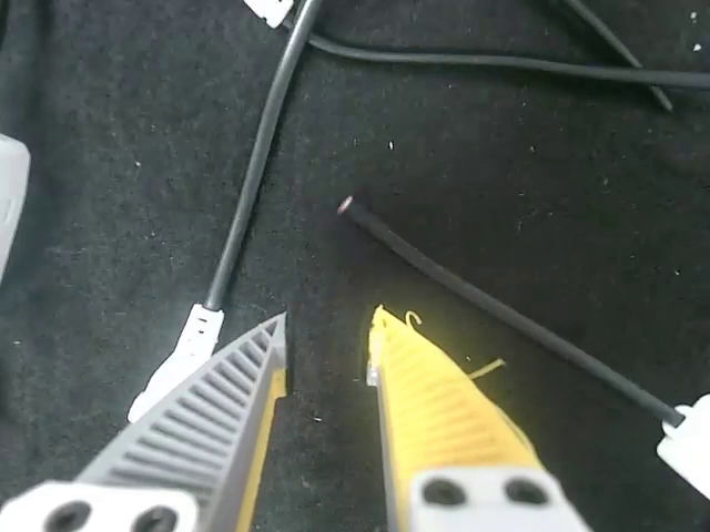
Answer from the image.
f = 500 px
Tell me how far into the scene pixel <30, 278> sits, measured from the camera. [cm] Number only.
15.2
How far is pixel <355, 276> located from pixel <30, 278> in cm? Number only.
9.7
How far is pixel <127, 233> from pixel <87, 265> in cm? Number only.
1.6
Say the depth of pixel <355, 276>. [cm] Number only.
15.6
